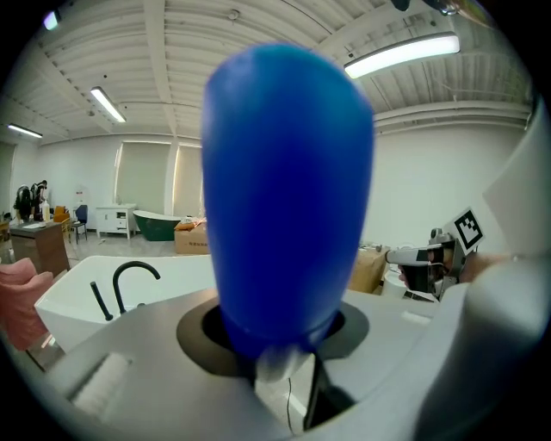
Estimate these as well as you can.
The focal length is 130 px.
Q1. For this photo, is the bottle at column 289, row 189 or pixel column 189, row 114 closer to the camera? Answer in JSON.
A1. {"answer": "bottle at column 289, row 189"}

